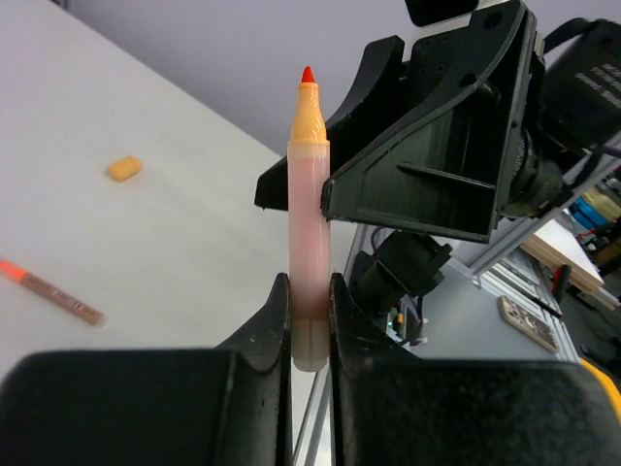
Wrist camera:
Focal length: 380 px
1. Which one is more in the foreground, the uncapped pen at (309,223) or the orange cap at (124,168)?
uncapped pen
2. Could you tell me how long the uncapped pen at (309,223) is in the real world? Use centimetres. No need to be exact. Number only.
11
3. Could you work out the distance between the orange cap at (124,168) and the uncapped pen at (309,223)? Use centimetres. No need to be exact. Number only.
44
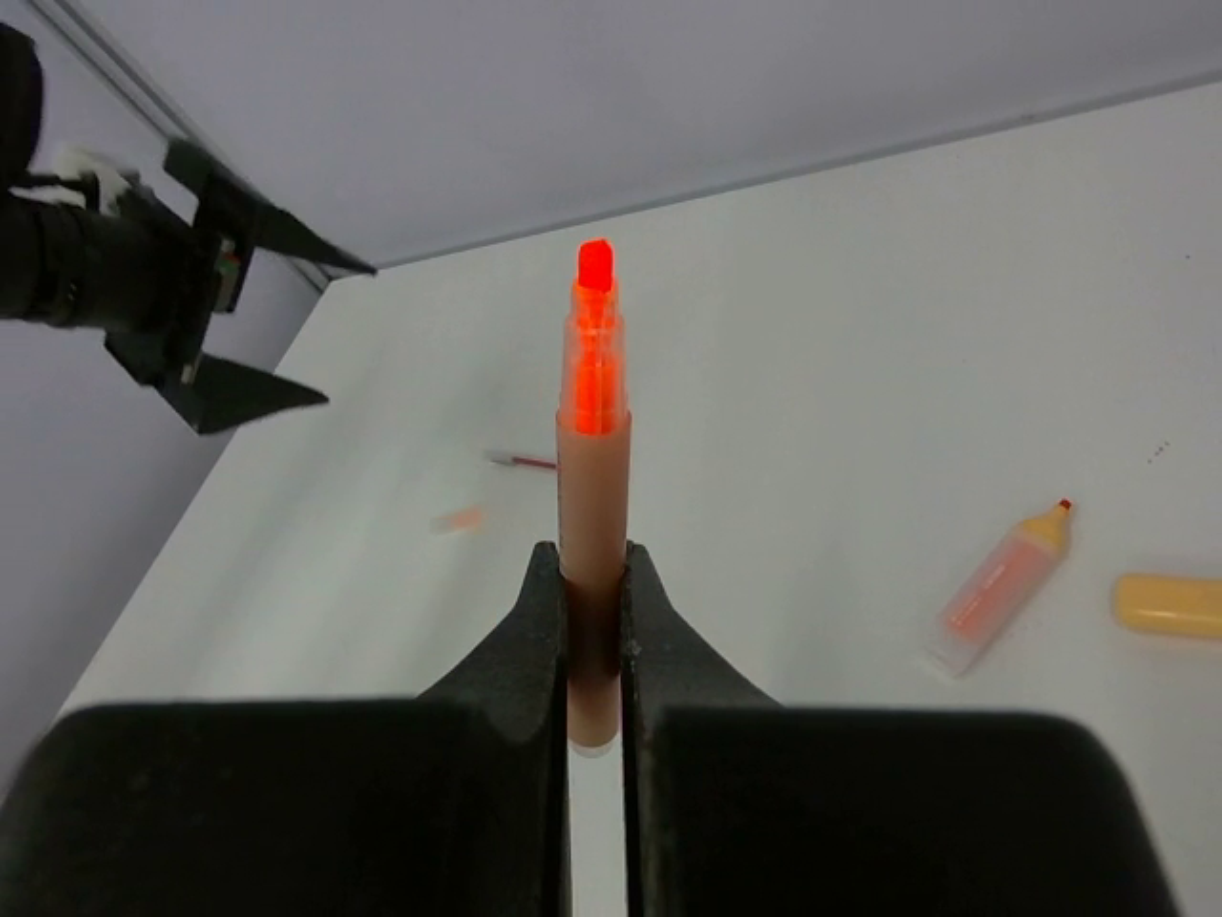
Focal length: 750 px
4. Which one is more in the foreground, the pinkish-red pen at (594,440) or the yellow-orange cap at (1169,604)?
pinkish-red pen
5. Could you tell me how long the orange pen at (1003,575) is in the real world? Use centimetres. No need to be exact. Number only.
10
6. Could you work out the distance between the yellow-orange cap at (1169,604) and the pinkish-red pen at (594,440)? Use centimetres. No need to be exact. Number only.
32
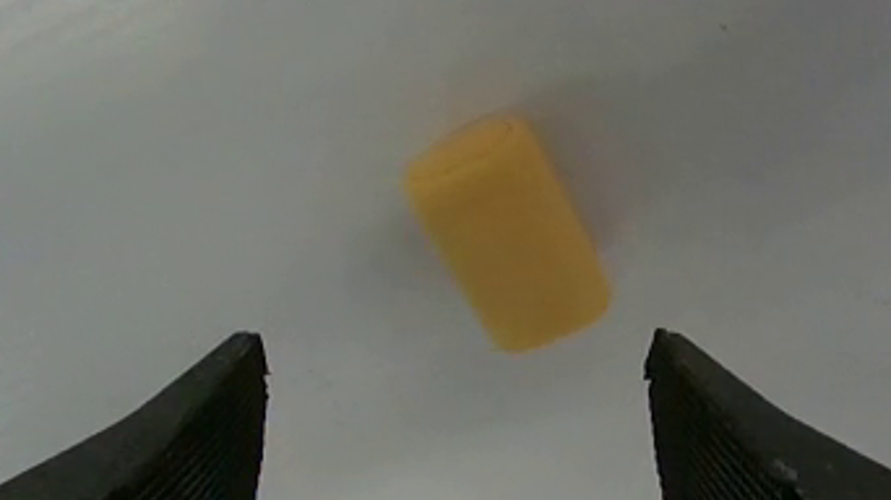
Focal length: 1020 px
7. Could you tell me how long the orange cap at (506,227) is in the real world? Use centimetres. No need to be exact. Number only.
4
